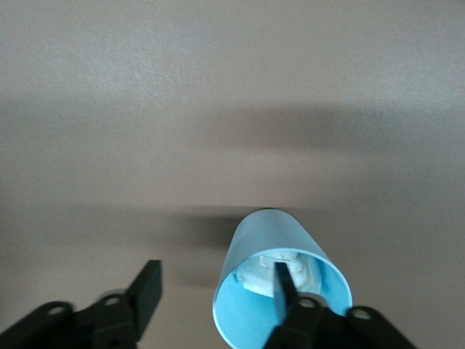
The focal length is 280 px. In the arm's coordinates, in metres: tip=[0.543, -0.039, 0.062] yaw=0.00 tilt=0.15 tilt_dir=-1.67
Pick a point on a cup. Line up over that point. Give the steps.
Cup: pixel (271, 243)
Spot straight below the gripper: (217, 284)
Offset right in the picture ≈ 0.032 m
Offset up in the picture ≈ 0.026 m
Picture right, in the arm's axes = (cos(yaw), sin(yaw)) = (cos(0.00), sin(0.00)) = (1.000, 0.000)
Picture up, in the arm's axes = (-sin(yaw), cos(yaw)) = (0.000, 1.000)
Move = offset right × picture right + offset up × picture up = 0.032 × (1.000, 0.000) + 0.026 × (0.000, 1.000) = (0.032, 0.026) m
Target = tip + move = (0.543, -0.039) + (0.032, 0.026) = (0.575, -0.013) m
Length of the move = √(0.032² + 0.026²) = 0.041 m
Lined up before the move (within 0.02 m)? 0.041 ≥ 0.02, so no
